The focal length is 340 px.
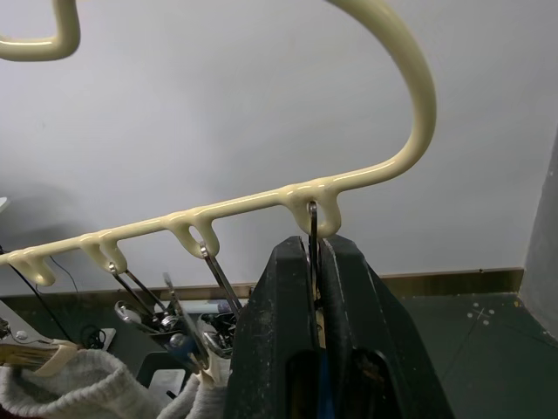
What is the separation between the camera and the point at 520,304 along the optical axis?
0.93 meters

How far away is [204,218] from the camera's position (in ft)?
0.46

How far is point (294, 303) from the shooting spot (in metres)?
0.07

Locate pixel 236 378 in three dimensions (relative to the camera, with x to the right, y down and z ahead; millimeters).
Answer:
(-8, 30, 60)

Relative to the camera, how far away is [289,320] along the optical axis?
0.06m

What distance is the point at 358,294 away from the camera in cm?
7.0

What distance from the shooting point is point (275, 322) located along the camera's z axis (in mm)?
64

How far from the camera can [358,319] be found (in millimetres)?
64

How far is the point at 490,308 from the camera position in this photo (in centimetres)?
94.3

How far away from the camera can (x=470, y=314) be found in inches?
37.07

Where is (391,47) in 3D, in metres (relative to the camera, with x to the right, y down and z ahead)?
(0.025, -0.036, 0.076)
